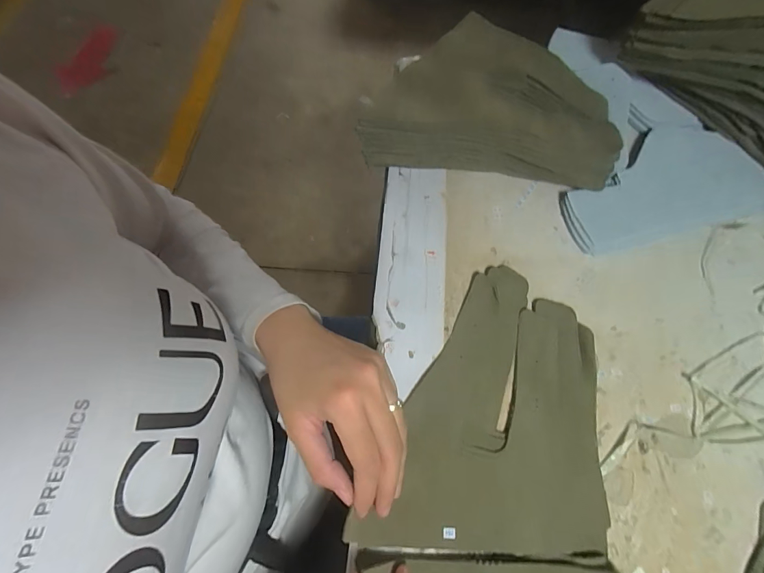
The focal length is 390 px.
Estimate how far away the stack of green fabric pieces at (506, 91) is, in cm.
36.2
